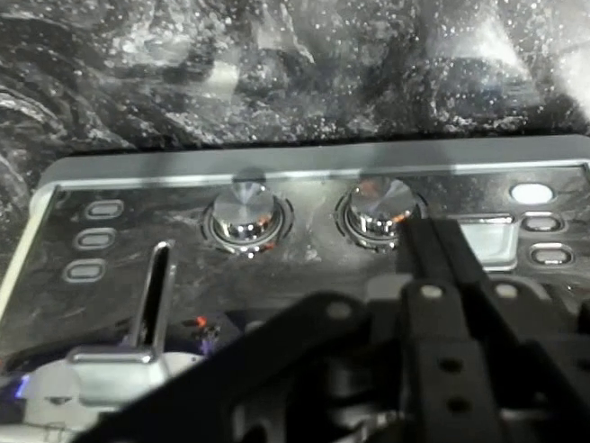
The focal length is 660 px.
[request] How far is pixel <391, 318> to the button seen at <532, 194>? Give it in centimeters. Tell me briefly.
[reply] distance from pixel <391, 318> to the button seen at <532, 194> is roughly 15.3 cm
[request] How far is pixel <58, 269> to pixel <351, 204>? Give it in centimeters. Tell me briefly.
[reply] distance from pixel <58, 269> to pixel <351, 204> is roughly 12.1 cm
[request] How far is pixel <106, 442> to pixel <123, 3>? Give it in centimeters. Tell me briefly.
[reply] distance from pixel <106, 442> to pixel <123, 3> is roughly 22.4 cm
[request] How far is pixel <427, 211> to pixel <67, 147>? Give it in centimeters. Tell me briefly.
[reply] distance from pixel <427, 211> to pixel <67, 147> is roughly 18.3 cm
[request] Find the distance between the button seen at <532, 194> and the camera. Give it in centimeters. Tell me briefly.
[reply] The button seen at <532, 194> sits 25.9 cm from the camera.
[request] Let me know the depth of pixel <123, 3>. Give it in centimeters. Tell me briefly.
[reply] The camera sees pixel <123, 3> at a depth of 27.3 cm.
